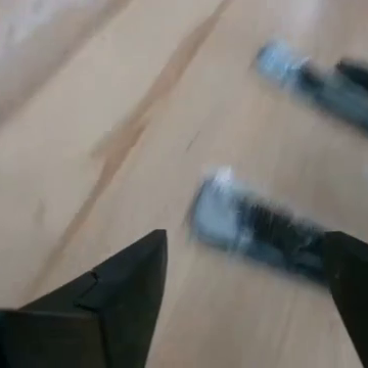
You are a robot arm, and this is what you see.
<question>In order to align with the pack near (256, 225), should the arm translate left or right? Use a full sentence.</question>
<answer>The pack near (256, 225) is positioned to the gripper's right.</answer>
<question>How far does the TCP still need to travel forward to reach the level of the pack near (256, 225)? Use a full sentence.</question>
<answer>The remaining forward travel before the fingers are even with the pack near (256, 225) is 4.4 centimetres.</answer>
